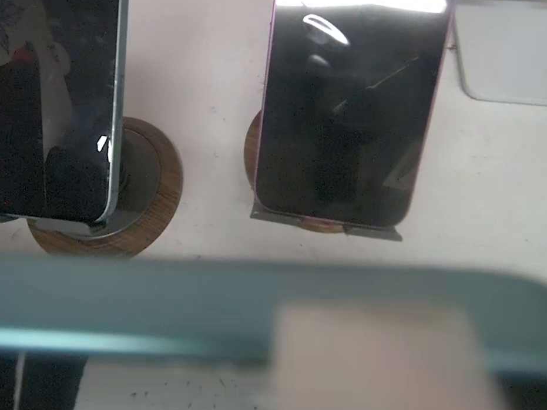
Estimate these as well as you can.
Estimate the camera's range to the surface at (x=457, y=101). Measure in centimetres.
26.3cm
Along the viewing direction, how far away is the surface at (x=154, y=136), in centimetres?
23.7cm
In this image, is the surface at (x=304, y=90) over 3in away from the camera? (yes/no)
Yes
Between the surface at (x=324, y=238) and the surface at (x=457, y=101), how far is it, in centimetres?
12.5cm
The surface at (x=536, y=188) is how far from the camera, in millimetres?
239mm
